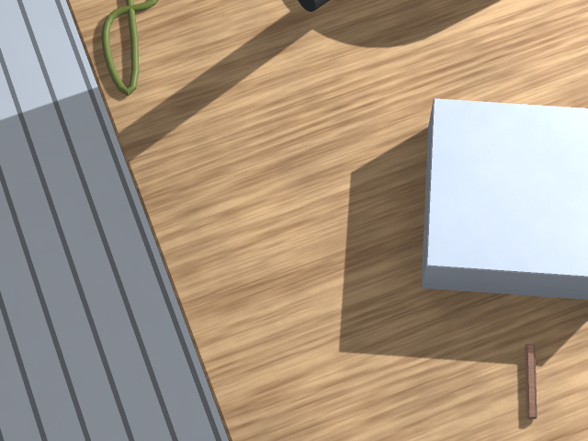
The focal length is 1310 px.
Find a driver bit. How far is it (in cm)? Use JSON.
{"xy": [530, 381], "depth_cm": 100.4}
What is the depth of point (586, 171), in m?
1.022
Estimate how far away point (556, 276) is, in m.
0.992
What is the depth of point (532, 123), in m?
1.038
